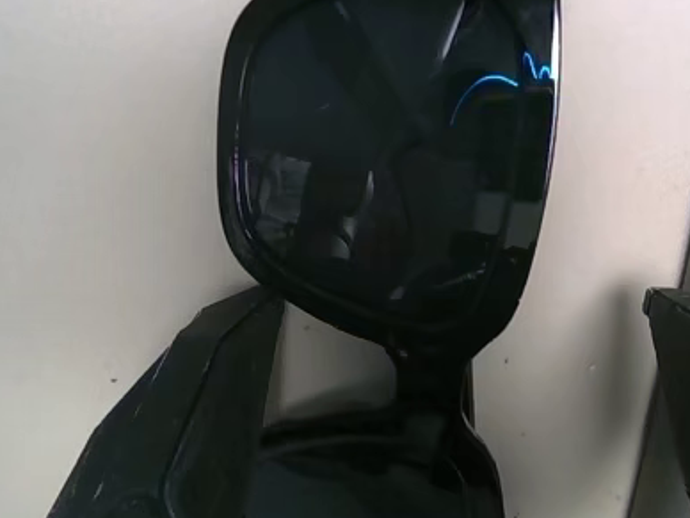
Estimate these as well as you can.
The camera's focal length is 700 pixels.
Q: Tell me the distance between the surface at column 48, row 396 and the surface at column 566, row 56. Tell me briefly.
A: Best guess: 4.3 inches.
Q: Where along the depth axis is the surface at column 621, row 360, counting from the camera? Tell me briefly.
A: Somewhere near 5.6 inches.
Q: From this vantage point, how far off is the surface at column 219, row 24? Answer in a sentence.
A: It's about 4.4 inches away.
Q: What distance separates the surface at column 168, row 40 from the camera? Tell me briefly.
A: Close to 4.4 inches.
